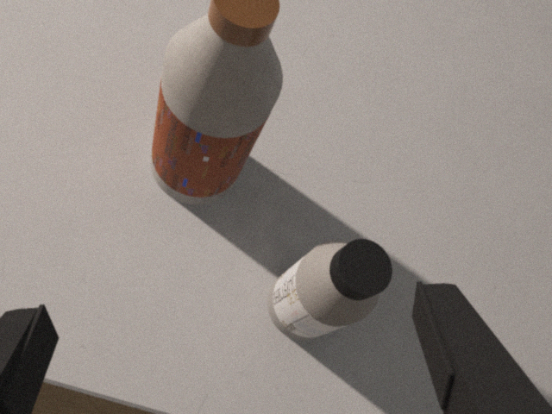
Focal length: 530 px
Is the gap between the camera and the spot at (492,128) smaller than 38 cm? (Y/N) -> N
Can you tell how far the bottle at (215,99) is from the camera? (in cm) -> 26.0 cm
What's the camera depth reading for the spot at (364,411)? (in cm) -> 35.7 cm
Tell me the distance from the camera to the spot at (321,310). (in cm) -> 29.2 cm
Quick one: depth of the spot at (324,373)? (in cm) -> 35.9 cm
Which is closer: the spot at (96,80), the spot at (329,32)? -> the spot at (96,80)
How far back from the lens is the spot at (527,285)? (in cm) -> 42.7 cm
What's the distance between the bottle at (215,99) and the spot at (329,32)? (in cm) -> 24.0 cm
